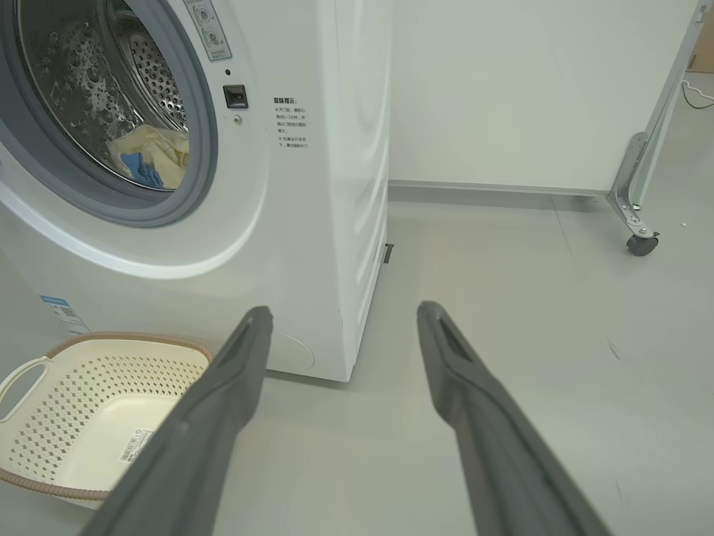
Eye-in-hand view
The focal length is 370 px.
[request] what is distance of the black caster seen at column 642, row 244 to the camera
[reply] It's roughly 0.865 m from the lens.
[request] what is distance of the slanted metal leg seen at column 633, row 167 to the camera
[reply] It's roughly 0.925 m from the lens.
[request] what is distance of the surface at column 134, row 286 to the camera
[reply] It's roughly 0.567 m from the lens.
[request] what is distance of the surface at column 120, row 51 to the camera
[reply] It's roughly 0.633 m from the lens.
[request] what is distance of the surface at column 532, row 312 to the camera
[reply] It's roughly 0.761 m from the lens.
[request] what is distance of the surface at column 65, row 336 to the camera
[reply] It's roughly 0.761 m from the lens.
